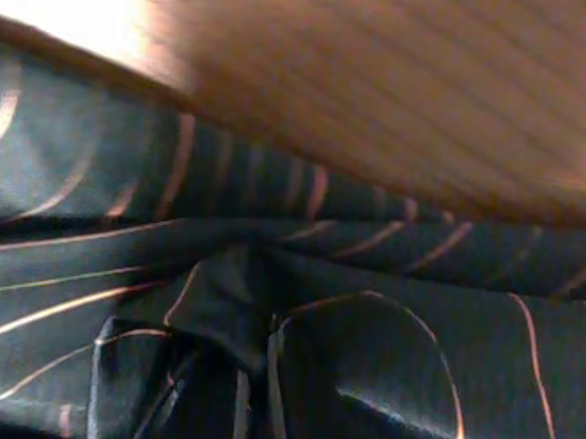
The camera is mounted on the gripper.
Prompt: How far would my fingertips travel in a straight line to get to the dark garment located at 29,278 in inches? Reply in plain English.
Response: The dark garment is located 1.5 inches from the end effector's fingertips.

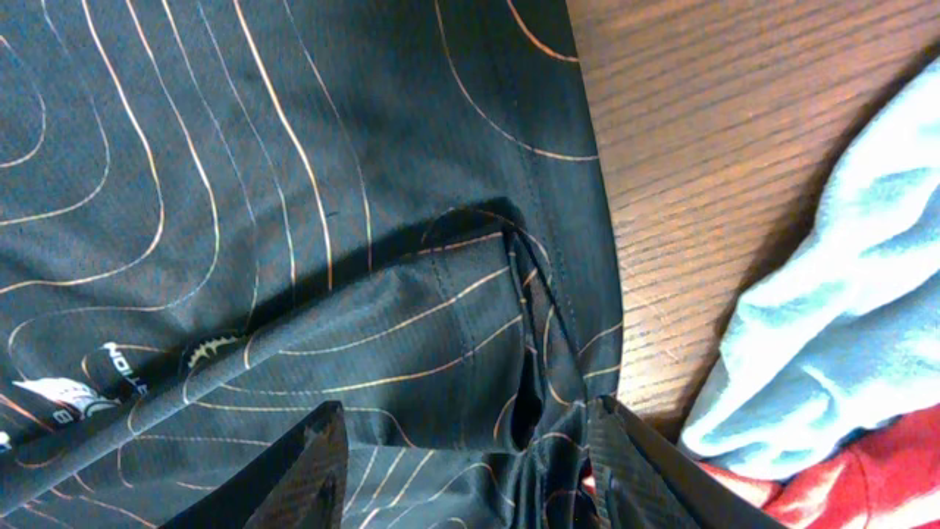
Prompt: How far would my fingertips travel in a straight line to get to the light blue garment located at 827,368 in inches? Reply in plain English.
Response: The light blue garment located at 827,368 is located 4.6 inches from the end effector's fingertips.

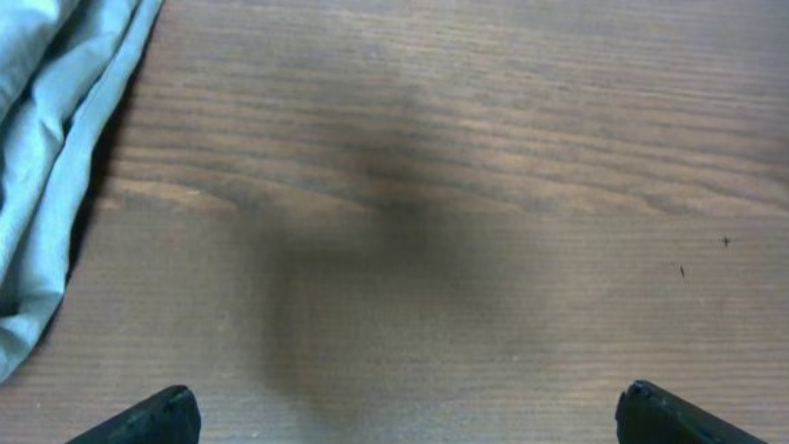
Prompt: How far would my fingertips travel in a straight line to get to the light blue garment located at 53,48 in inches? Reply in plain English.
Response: The light blue garment is located 10.1 inches from the end effector's fingertips.

